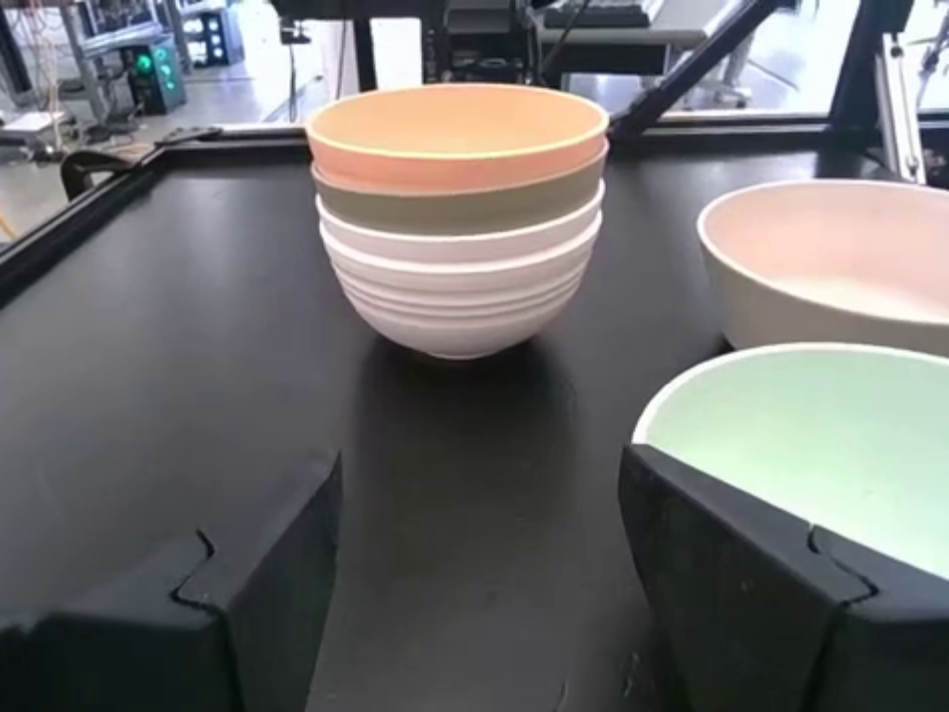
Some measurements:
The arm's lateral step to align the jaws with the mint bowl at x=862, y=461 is 6 inches right.
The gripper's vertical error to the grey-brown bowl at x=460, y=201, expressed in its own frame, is 1 inch up.
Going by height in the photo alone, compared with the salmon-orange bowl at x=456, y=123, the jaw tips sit lower.
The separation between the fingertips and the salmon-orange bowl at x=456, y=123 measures 13 inches.
